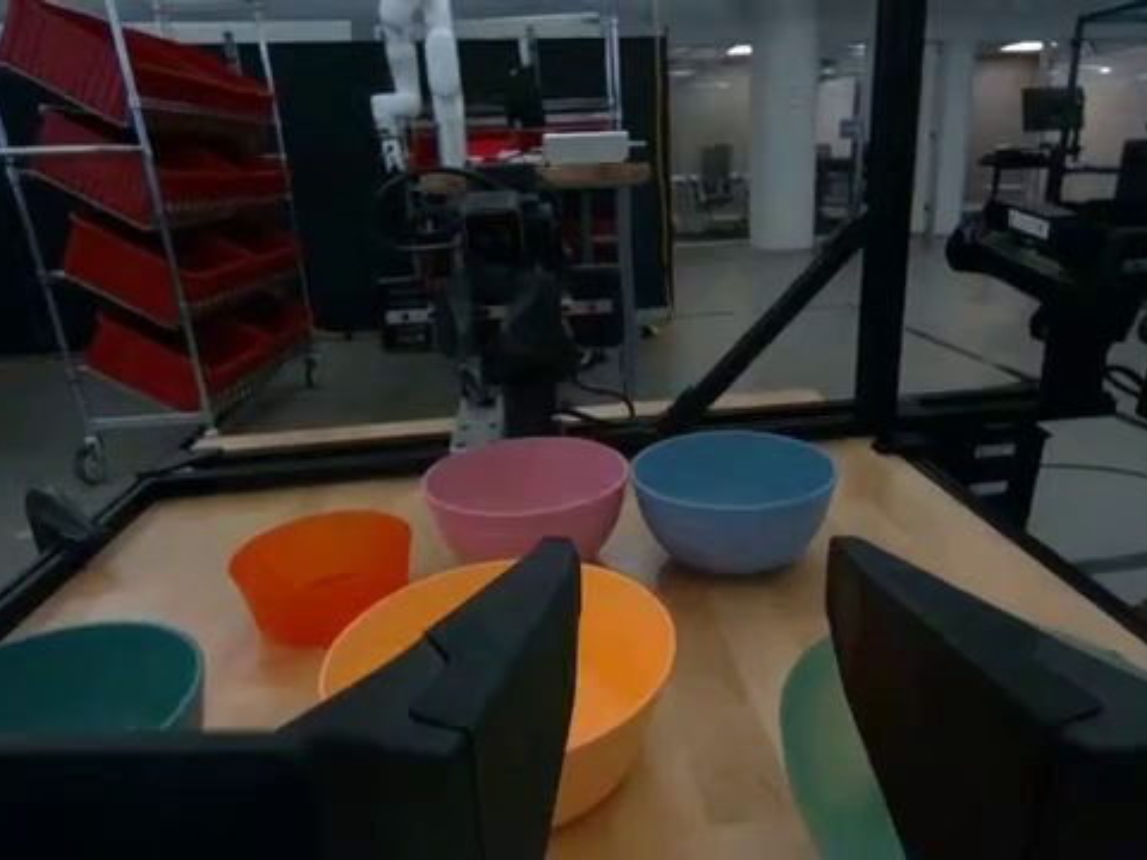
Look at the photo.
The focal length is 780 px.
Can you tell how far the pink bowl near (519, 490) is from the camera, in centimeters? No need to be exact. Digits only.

64

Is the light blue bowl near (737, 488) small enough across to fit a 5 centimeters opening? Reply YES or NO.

NO

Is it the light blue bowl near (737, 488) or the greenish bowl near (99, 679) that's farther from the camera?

light blue bowl

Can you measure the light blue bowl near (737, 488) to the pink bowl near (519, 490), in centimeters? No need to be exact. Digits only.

18

